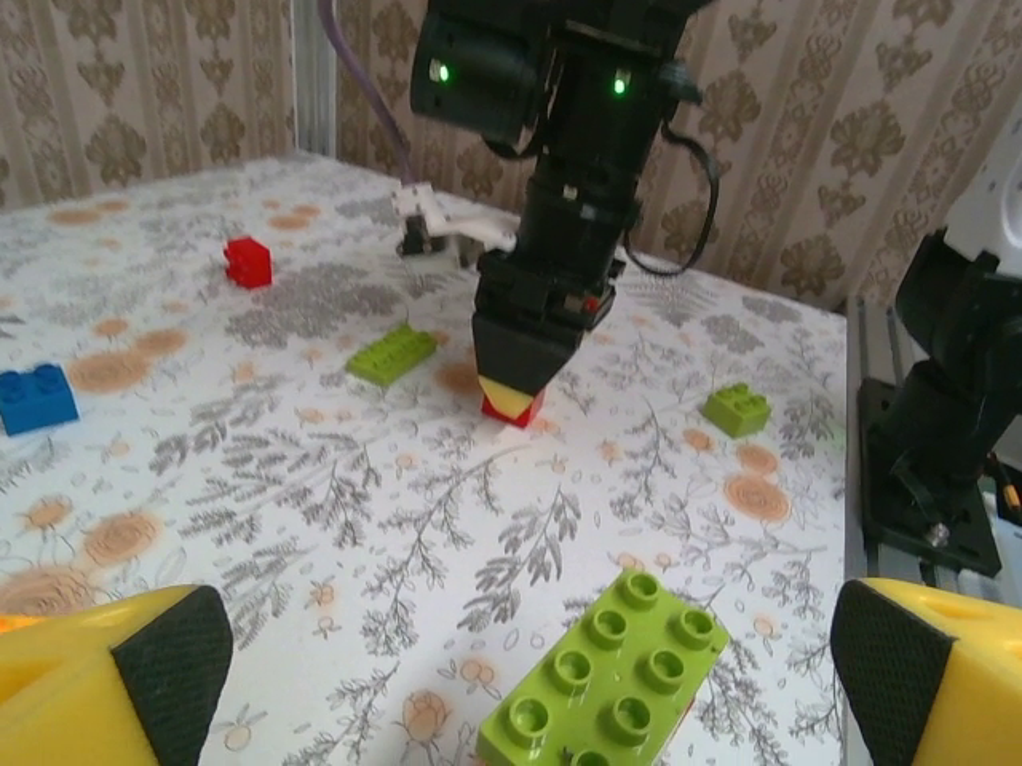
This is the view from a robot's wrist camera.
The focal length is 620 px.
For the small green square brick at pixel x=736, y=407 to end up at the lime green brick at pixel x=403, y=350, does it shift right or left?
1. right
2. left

2. left

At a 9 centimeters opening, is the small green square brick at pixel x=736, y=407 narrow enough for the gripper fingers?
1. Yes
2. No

1. Yes

